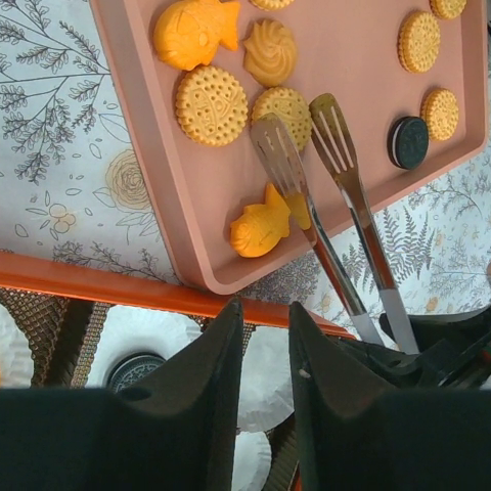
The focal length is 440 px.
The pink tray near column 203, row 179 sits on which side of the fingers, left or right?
Left, I think.
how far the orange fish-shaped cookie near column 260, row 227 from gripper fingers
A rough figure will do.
Looks like 0.16 metres.
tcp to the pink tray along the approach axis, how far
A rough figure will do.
0.14 metres forward.
